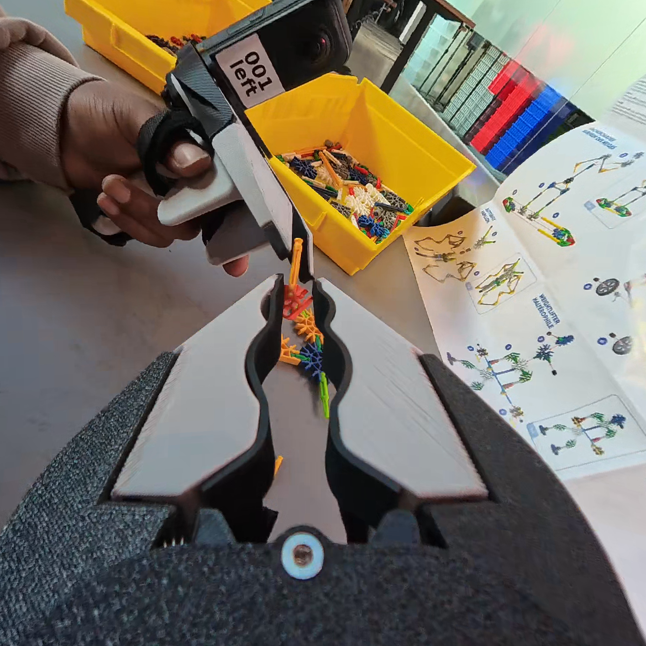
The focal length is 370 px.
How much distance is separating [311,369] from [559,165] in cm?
40.0

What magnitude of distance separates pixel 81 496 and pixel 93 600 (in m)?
0.02

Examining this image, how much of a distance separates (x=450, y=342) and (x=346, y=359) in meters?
0.34

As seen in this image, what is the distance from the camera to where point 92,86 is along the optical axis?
0.680 feet

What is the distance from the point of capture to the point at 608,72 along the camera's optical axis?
3554 mm

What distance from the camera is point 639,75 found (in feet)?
11.16

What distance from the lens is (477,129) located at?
15.620 feet

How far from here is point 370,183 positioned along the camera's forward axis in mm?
554

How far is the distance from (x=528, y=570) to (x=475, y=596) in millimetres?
12

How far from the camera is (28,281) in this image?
21.7 cm

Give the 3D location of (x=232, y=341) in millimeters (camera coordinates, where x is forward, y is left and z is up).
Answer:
(99, 25, -5)

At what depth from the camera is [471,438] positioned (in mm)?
76

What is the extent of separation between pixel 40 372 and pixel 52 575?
181mm

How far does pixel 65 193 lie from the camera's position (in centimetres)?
27.1

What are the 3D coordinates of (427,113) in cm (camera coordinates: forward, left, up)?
(476.1, -131.5, 268.2)

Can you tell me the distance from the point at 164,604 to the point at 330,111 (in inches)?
22.58

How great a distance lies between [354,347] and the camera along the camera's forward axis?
99mm

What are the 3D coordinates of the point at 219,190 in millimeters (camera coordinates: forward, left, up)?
(165, 48, 61)
